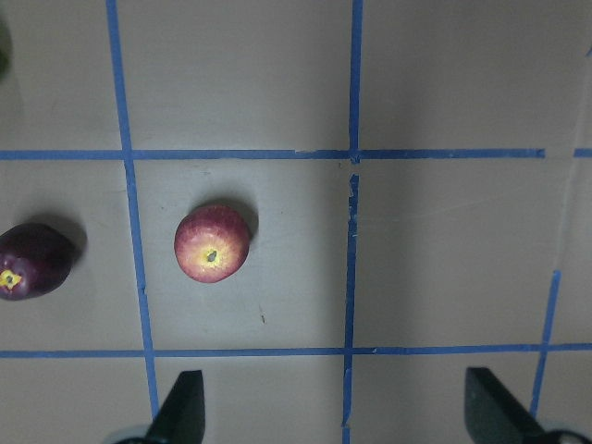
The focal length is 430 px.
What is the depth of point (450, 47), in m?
0.43
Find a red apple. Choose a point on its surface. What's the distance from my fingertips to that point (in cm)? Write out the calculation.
Where the fingertips would meet: at (331, 377), depth ~ 16.0 cm
Red apple: at (213, 236), depth ~ 41.2 cm
Forward = object depth - fingertip depth = 41.2 - 16.0 = 25.2 cm
Right of the fingertips ~ -9.4 cm
Down from the fingertips ~ -4.5 cm
Straight-line distance = sqrt(forward**2 + right**2 + down**2) = sqrt(25.2**2 + (-9.4)**2 + (-4.5)**2) = 27.3 cm
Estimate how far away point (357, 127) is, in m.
0.45
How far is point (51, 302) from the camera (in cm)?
49.6
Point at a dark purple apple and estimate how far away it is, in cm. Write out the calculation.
Pixel: (35, 253)
Edges: (37, 223), (37, 296)
Size in pixels = 296 - 223 = 73 px
Real size ~ 7.7 cm
Distance from the camera = focal length * real size / size in pixels = 430 * 7.7 / 73 = 45.4 cm
